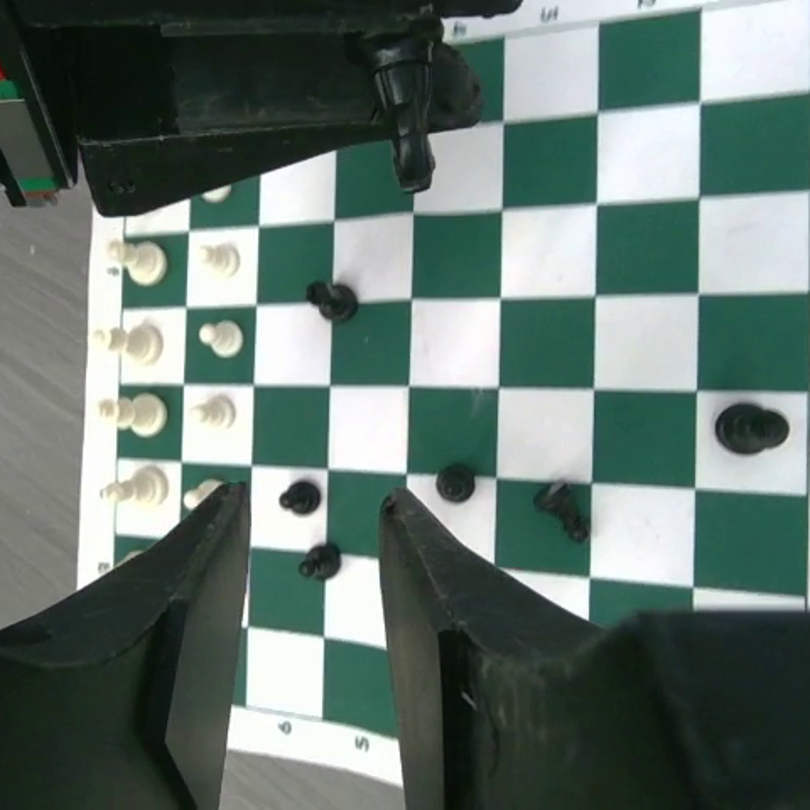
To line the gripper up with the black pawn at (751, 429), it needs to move 15.8 centimeters to the right.
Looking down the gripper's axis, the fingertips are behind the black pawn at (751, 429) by 8.2 centimeters.
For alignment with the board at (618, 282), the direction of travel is right.
